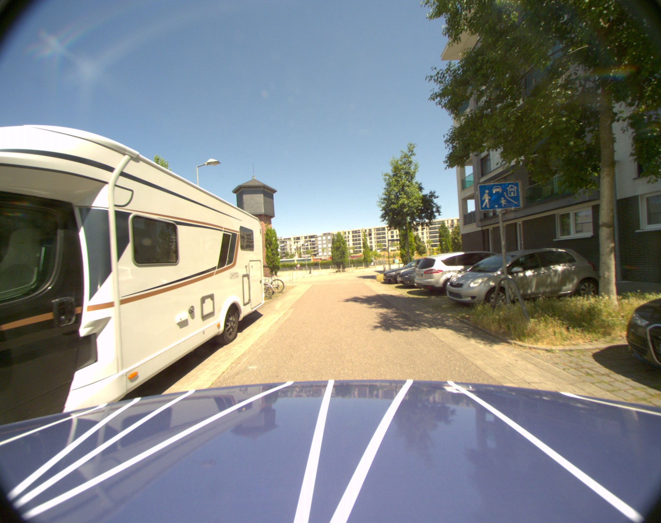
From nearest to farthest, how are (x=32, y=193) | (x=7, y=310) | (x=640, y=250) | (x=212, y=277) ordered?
(x=32, y=193)
(x=7, y=310)
(x=212, y=277)
(x=640, y=250)

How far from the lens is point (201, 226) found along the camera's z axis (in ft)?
12.1

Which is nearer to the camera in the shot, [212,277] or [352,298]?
[212,277]

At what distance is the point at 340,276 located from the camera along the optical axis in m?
23.5

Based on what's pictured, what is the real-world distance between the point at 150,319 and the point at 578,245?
48.7ft

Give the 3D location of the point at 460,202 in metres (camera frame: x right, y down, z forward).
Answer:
(10.65, -5.08, 19.17)

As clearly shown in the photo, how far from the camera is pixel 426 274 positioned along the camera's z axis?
8943 millimetres

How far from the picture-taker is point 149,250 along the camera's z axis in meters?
2.81

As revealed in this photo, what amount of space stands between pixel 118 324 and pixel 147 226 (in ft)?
3.53

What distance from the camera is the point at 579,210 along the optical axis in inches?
390

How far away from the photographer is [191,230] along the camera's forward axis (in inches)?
134

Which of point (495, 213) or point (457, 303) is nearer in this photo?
point (495, 213)

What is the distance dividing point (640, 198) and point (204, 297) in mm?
13627

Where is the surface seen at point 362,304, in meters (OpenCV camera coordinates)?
(1.15, 1.53, 8.76)

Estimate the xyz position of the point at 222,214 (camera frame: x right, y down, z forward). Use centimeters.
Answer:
(-208, -95, 441)

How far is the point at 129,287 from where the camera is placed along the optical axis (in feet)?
7.77

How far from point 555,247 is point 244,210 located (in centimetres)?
4193

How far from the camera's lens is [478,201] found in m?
5.18

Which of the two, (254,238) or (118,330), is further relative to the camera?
(254,238)

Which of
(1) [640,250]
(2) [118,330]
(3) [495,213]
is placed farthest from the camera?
(1) [640,250]

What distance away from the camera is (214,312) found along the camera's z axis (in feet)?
13.1

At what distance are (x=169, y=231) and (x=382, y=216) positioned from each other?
15.8 metres

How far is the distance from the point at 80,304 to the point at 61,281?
221 mm
